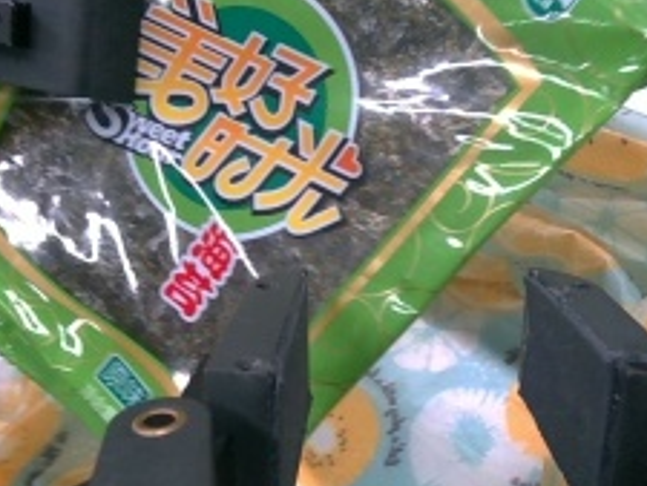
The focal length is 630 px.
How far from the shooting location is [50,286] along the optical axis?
139mm

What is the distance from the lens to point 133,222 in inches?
5.24

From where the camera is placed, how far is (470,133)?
116 millimetres

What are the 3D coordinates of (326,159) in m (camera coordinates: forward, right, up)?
(0.124, 0.001, 0.016)

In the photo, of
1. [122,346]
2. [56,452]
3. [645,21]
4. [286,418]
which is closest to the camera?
[286,418]

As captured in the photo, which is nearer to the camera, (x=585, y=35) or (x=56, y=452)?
(x=585, y=35)

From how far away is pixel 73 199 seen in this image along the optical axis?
136 mm

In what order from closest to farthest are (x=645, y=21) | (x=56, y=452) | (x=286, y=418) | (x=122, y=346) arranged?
(x=286, y=418), (x=645, y=21), (x=122, y=346), (x=56, y=452)

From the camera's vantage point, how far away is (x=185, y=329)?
132 mm

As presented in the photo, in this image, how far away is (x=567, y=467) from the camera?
7.9 centimetres

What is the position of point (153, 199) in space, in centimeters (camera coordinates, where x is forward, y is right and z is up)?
(13.2, -3.5, 0.9)

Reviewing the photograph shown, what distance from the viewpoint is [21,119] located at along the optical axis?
0.137 meters

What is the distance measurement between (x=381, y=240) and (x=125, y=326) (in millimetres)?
59

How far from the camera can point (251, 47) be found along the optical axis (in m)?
0.126

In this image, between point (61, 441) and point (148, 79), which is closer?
point (148, 79)

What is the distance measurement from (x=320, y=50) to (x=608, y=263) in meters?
0.118

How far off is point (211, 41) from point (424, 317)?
166 mm

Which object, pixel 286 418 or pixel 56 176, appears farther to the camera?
pixel 56 176

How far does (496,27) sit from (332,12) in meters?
0.031

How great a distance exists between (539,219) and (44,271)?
0.501ft

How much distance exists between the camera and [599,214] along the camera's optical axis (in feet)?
0.678

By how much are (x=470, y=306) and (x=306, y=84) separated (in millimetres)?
159

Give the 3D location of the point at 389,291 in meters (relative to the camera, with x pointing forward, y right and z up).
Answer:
(0.120, 0.013, -0.009)
